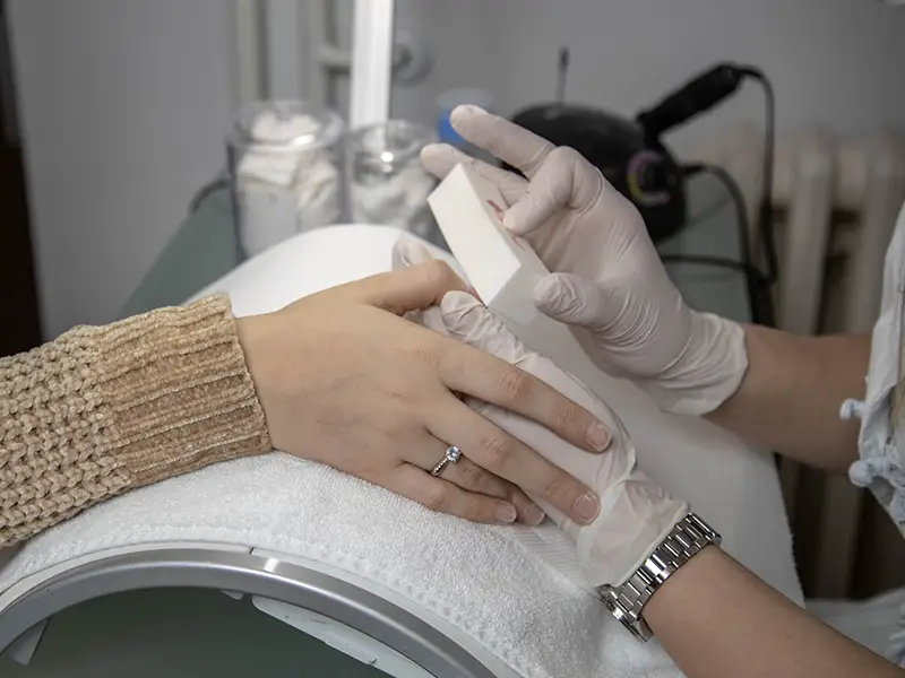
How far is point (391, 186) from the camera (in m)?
1.09
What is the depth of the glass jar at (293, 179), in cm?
109.1
